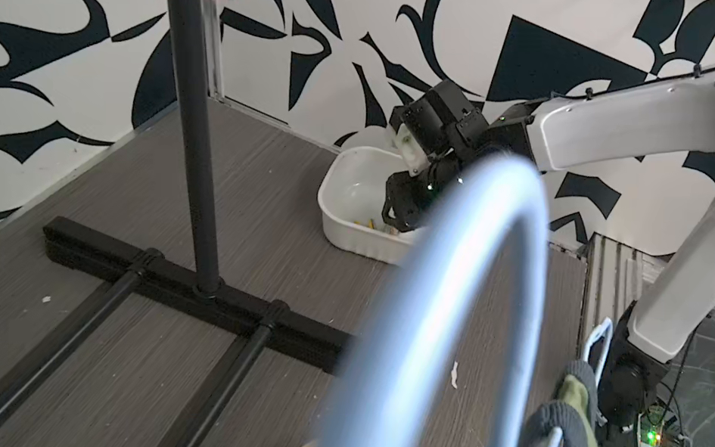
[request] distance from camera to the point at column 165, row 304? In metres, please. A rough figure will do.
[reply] Close to 0.66 metres.
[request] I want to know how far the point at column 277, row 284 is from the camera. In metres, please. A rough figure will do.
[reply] I'd say 0.70 metres.
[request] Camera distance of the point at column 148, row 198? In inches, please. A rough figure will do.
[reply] It's roughly 30 inches from the lens.
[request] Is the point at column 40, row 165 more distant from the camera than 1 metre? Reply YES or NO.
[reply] NO
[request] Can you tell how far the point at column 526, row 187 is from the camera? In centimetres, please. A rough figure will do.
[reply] Looks like 6 centimetres.
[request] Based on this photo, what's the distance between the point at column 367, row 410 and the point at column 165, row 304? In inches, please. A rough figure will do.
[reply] Looks like 26 inches.
